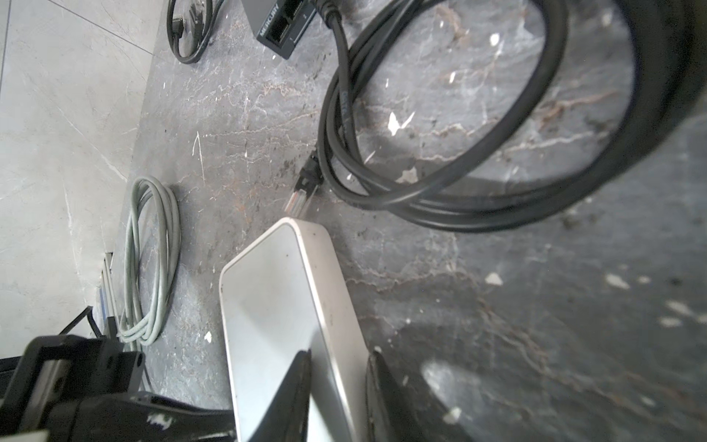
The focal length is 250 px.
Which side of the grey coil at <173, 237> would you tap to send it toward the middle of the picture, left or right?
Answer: left
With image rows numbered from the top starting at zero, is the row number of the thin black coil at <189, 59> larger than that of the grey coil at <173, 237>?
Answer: no
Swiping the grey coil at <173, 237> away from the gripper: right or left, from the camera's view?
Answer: left
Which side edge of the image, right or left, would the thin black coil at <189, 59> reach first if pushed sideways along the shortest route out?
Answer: left
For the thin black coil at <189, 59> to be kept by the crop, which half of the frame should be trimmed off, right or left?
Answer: right
